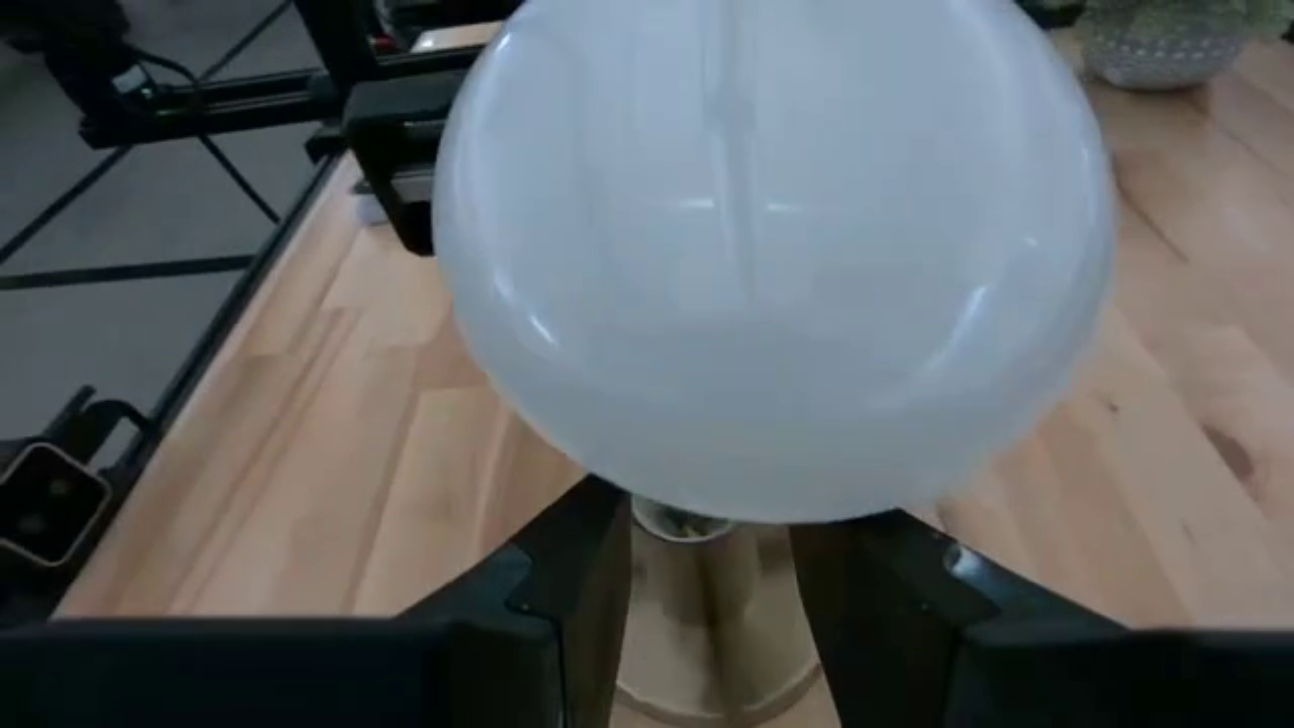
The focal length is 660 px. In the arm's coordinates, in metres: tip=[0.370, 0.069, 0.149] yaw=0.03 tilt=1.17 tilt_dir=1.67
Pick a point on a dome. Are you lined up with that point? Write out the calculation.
Dome: at (779, 241)
Going straight down, the gripper lands at: (712, 481)
Offset right in the image ≈ 0.012 m
Offset up in the image ≈ -0.003 m
Image right, in the arm's axes = (cos(yaw), sin(yaw)) = (cos(0.03), sin(0.03)) = (1.000, 0.030)
Image up, in the arm's axes = (-sin(yaw), cos(yaw)) = (-0.030, 1.000)
Move = offset right × image right + offset up × image up = 0.012 × (1.000, 0.030) + (-0.003) × (-0.030, 1.000) = (0.012, -0.003) m
Target = tip + move = (0.370, 0.069) + (0.012, -0.003) = (0.382, 0.066) m
Length of the move = √(0.012² + (-0.003)²) = 0.012 m
Lined up (within 0.02 m)? 0.012 < 0.02, so yes
